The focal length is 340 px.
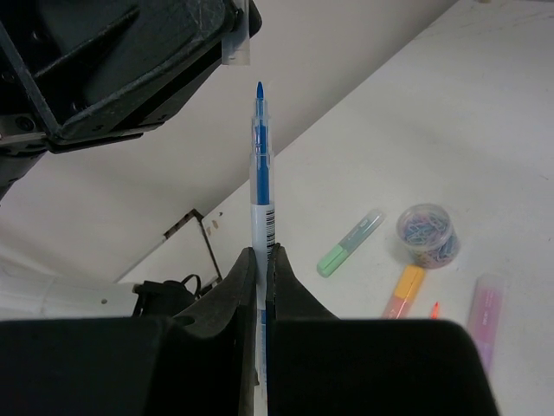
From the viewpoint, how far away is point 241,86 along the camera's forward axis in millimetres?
647

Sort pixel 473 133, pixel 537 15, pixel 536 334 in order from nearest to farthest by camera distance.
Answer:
pixel 536 334 < pixel 473 133 < pixel 537 15

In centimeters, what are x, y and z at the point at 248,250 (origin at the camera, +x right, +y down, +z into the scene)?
(-1.2, 1.6, 13.8)

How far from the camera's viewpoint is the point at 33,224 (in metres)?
0.64

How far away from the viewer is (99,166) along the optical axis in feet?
2.08

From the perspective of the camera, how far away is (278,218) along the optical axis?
594mm

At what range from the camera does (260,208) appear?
13.2 cm

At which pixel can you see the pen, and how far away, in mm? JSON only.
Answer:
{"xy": [258, 174], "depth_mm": 131}

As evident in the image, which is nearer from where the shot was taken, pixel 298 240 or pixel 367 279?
pixel 367 279

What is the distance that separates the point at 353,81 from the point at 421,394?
76.2 cm

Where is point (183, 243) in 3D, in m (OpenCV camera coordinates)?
(-0.195, 0.068, 0.707)

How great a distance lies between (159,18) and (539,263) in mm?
400

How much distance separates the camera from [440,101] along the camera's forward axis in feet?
1.78

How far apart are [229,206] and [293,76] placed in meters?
0.29

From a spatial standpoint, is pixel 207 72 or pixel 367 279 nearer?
pixel 207 72

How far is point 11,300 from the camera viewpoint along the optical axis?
0.38m

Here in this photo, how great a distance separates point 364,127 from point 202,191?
1.176 feet

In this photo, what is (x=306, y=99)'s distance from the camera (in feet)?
2.32
